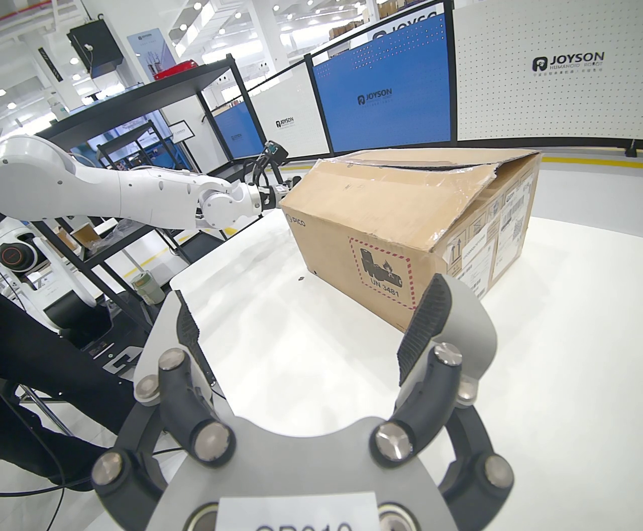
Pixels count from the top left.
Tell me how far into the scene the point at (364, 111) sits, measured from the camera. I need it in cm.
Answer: 237.3 centimeters, roughly.
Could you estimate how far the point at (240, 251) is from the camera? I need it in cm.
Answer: It's roughly 71.5 centimeters from the lens.
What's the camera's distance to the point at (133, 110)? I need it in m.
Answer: Roughly 0.794 meters.
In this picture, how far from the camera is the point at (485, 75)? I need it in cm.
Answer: Roughly 158.8 centimeters from the viewpoint.
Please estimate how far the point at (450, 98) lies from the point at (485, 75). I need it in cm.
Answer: 28.4 centimeters or so.
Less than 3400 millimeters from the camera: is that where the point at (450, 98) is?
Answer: Yep.
